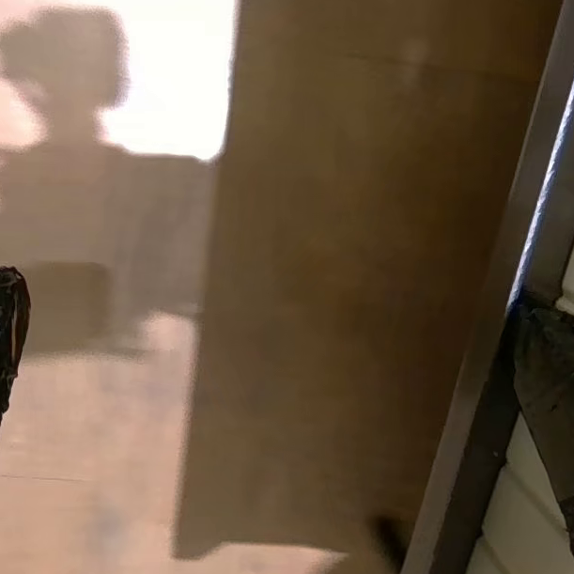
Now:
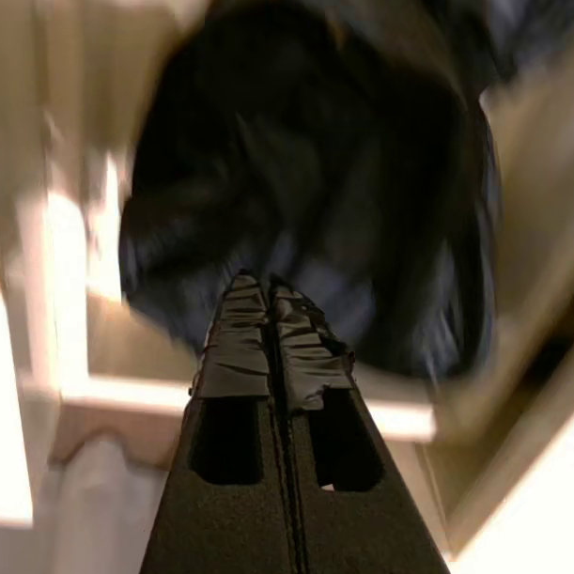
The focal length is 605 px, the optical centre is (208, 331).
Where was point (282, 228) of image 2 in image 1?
out of view
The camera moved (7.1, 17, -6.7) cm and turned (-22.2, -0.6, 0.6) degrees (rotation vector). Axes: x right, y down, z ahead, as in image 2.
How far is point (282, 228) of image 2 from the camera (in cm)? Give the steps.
Match in image 1: out of view, so can't triangulate
Estimated depth ~ 21.9 cm
